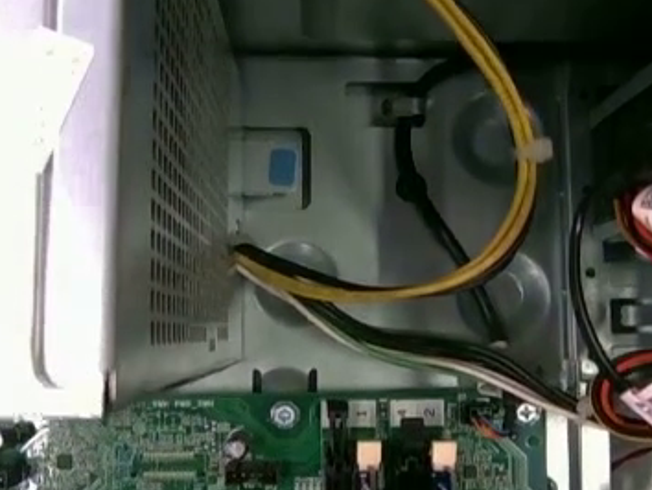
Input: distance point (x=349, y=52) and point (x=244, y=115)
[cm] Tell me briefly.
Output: I get 4.0 cm.
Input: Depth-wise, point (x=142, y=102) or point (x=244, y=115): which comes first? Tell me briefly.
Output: Going with point (x=142, y=102).
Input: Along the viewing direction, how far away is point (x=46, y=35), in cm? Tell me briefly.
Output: Its depth is about 8.2 cm.
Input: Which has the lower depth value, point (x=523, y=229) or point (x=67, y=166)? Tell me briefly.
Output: Point (x=67, y=166), it seems.
